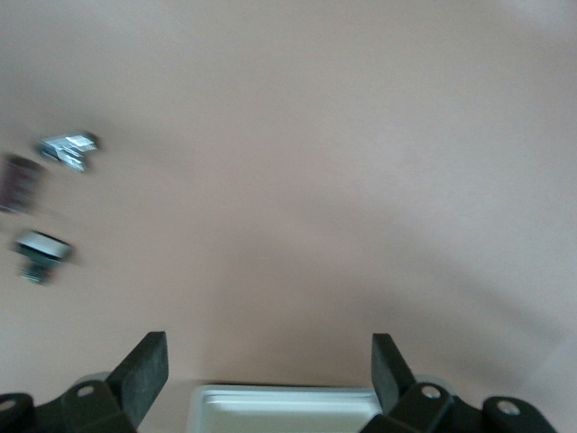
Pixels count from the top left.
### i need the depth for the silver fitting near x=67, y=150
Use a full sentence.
The silver fitting near x=67, y=150 lies at roughly 0.384 m from the camera.

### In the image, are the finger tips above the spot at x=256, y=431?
Yes.

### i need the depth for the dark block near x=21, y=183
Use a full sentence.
The dark block near x=21, y=183 lies at roughly 0.386 m from the camera.

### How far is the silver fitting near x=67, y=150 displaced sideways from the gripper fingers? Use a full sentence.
The left/right displacement of the silver fitting near x=67, y=150 relative to the tool tip is 0.238 m left.

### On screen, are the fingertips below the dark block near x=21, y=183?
Yes.

